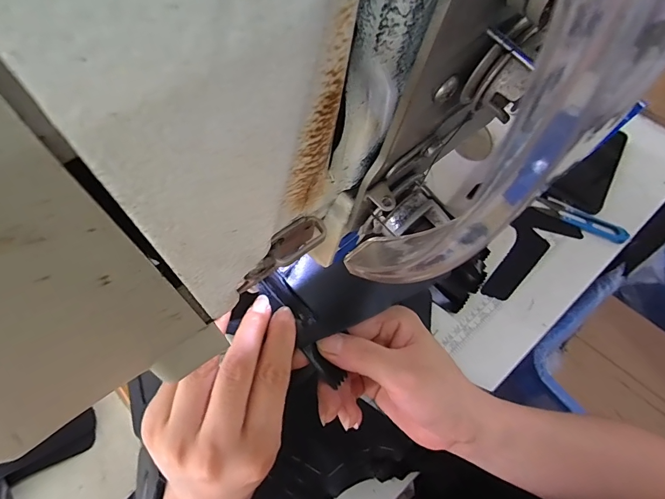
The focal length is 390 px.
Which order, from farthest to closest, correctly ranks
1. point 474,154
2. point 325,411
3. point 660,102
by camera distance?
1. point 660,102
2. point 474,154
3. point 325,411

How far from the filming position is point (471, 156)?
38.8cm

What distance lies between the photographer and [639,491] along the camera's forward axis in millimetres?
287

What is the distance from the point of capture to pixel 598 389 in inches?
29.11

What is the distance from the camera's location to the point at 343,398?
0.241 metres

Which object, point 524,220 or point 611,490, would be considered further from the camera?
point 524,220

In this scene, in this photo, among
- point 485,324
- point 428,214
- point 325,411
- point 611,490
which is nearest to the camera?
point 428,214

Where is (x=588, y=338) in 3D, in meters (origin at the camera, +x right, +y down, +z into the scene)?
(0.505, 0.175, 0.774)

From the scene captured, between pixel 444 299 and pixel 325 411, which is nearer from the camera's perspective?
pixel 325 411

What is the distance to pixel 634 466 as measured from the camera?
0.973 feet

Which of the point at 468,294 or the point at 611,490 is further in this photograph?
the point at 468,294

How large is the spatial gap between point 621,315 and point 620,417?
0.192 m

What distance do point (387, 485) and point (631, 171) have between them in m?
0.519

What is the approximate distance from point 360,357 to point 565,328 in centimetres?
52.1

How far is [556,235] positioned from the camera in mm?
498

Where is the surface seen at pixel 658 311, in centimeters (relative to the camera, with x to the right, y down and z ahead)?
(65.1, 12.4, 78.3)

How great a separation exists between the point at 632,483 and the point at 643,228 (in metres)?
0.324

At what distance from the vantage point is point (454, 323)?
1.447ft

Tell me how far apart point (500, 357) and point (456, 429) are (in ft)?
0.689

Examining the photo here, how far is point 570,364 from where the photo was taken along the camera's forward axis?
2.465 feet

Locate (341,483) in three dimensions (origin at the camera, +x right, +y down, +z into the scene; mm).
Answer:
(8, 209, 350)

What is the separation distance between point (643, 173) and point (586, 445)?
0.426 m

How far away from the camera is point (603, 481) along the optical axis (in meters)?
0.287
